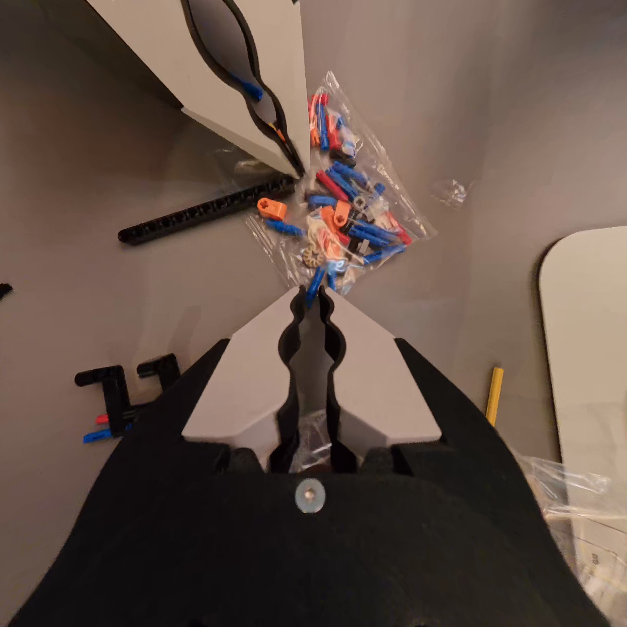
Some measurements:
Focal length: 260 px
Say the depth of the point at <258, 419>. Answer in mm.
Approx. 67 mm.
Tell me how far into the scene the point at <532, 82> sits, measured from the camera. Answer in mm.
Approx. 159 mm.
Depth to the point at <550, 426>, please. Answer in mm.
Approx. 157 mm.
How much is the distance from the point at <353, 242> to the point at <550, 426>, in mm?
Approx. 160 mm.
Roughly how far is the point at <258, 419> from the point at <164, 68> in the actual scene, in mm?
Approx. 130 mm.
the point at <26, 72> or the point at <164, 68> nearer to camera
The point at <164, 68>.
I'm checking: the point at <353, 242> further than 240 mm from the camera? Reply YES or NO.
NO.
The point at <307, 244> and the point at <532, 82>: distance, in mm?
Approx. 168 mm.
